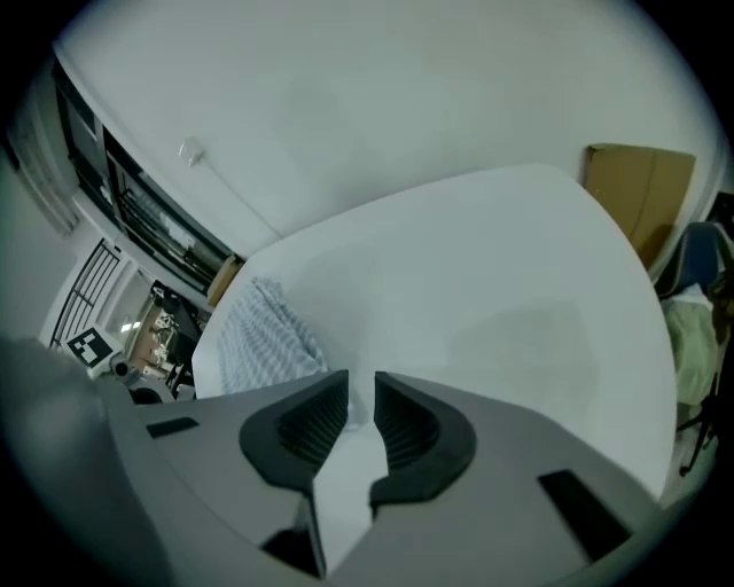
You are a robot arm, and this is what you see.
Which is the more faraway one, the spot at column 462, row 397 or the pants at pixel column 258, row 338?

pants at pixel column 258, row 338

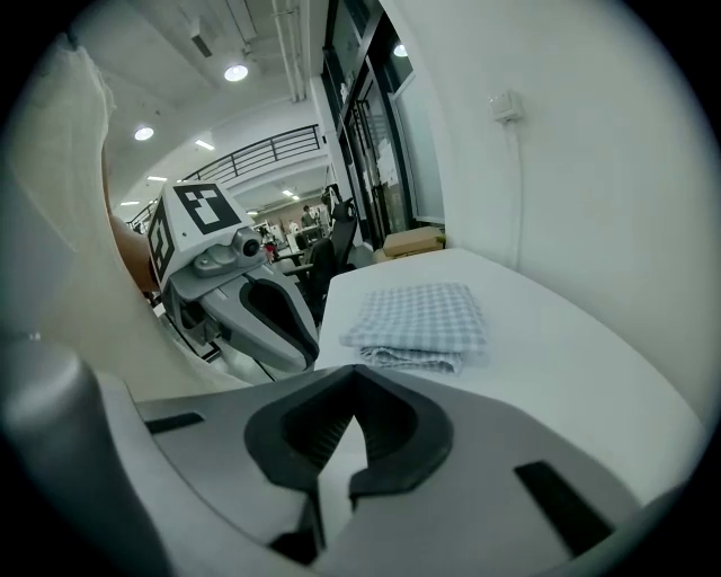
Which is the more faraway one, the spot at column 286, row 353 or the pants at pixel column 420, row 322?

pants at pixel column 420, row 322

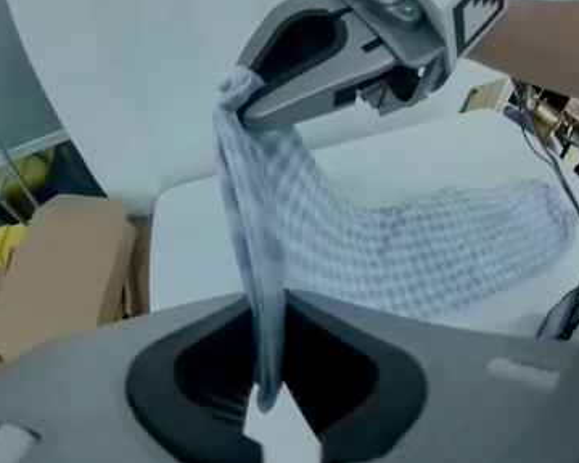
Which is the more faraway one, the spot at column 166, row 206 or the spot at column 443, row 23?

spot at column 166, row 206

